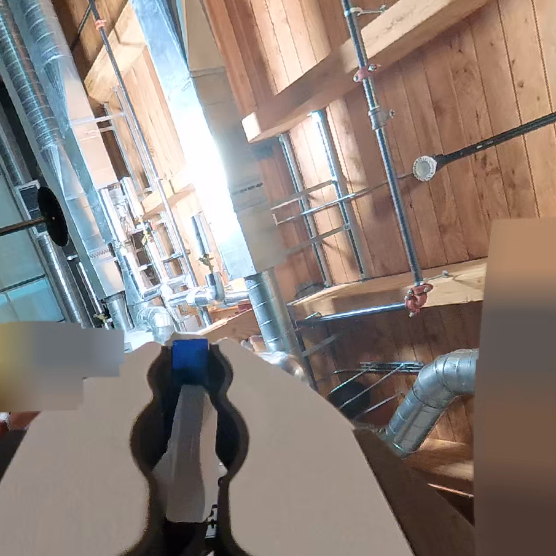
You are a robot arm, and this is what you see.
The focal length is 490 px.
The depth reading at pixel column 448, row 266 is 313 cm.
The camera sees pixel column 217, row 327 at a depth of 347 cm.
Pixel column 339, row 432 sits 9 cm from the camera.
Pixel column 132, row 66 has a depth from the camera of 484 cm.
